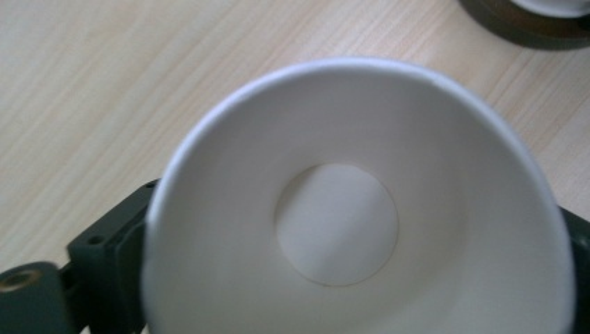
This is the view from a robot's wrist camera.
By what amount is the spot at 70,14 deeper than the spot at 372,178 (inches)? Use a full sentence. The spot at 70,14 is farther from the camera than the spot at 372,178 by 1.0 inches.
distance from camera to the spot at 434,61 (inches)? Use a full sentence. Measured from the camera, the spot at 434,61 is 6.0 inches away.
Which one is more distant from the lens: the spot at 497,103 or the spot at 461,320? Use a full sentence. Of the spot at 497,103 and the spot at 461,320, the camera is farther from the spot at 497,103.
